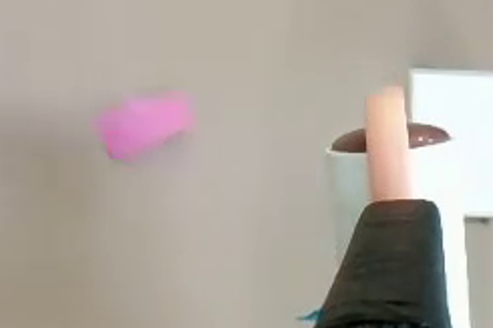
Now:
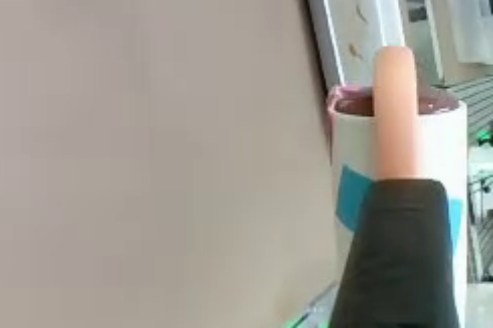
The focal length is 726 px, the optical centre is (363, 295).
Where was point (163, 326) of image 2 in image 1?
out of view
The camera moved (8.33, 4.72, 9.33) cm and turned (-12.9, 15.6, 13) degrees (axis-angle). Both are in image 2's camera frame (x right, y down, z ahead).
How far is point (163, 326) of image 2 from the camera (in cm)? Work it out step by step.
In image 1: out of view, so can't triangulate
Estimated depth ≈ 51.2 cm
